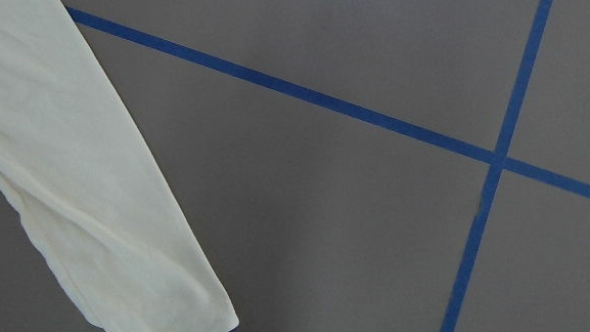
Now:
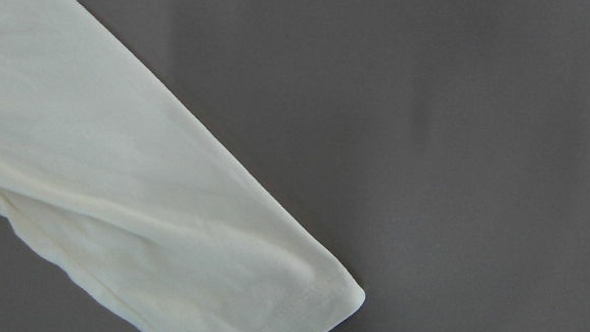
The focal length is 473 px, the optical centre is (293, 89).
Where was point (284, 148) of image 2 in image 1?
[214, 210]
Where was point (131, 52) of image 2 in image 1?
[135, 125]
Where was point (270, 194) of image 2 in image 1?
[196, 239]
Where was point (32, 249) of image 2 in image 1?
[26, 237]
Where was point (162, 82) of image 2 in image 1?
[149, 148]
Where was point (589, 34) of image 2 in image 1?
[413, 187]
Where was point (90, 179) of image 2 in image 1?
[83, 199]
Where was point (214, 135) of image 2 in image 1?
[171, 191]
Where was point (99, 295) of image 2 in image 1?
[62, 280]
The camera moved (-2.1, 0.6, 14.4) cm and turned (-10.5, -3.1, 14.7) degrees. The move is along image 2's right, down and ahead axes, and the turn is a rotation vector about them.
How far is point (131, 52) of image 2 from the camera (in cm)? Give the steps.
In image 1: (135, 125)
Lens distortion: small
Without the rotation = (135, 125) rotated by (10.5, 3.1, -14.7) degrees = (166, 74)
Shift in x = 166 − 131 = 35 px
Pixels from centre = 166 − 293 = -127 px
Depth = (focal length × move right − pixels from centre × move ahead) ÷ shift = (473 × (-2.1) − (-127) × 14.4) ÷ 35 = (-993.3 − (-1828.8)) ÷ 35 = 835.5 ÷ 35 = 23.9 cm
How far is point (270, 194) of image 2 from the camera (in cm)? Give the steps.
In image 1: (196, 239)
Lens distortion: small
Without the rotation = (196, 239) rotated by (10.5, 3.1, -14.7) degrees = (254, 163)
Shift in y = 163 − 194 = -31 px
Pixels from centre = 163 − 89 = 74 px
Depth = (focal length × move down − pixels from centre × move ahead) ÷ shift = (473 × 0.6 − 74 × 14.4) ÷ (-31) = (283.8 − 1065.6) ÷ (-31) = -781.8 ÷ (-31) = 25.2 cm
